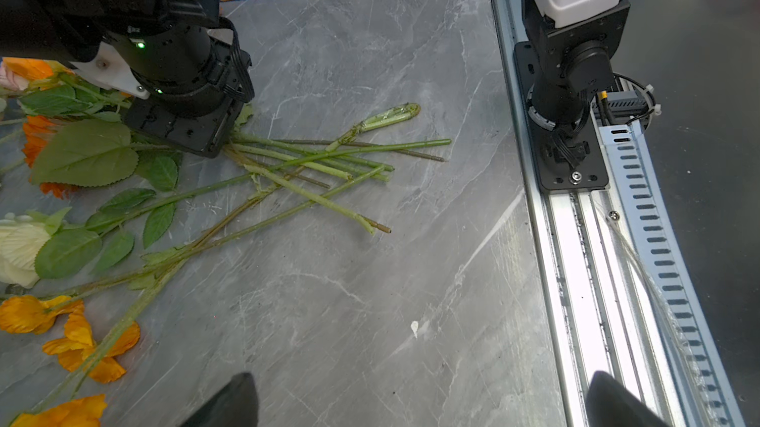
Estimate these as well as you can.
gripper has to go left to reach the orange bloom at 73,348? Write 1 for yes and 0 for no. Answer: 1
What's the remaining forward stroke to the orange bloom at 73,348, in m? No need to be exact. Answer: 0.16 m ahead.
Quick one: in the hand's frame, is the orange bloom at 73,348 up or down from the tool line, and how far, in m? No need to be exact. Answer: Shift 0.16 m down.
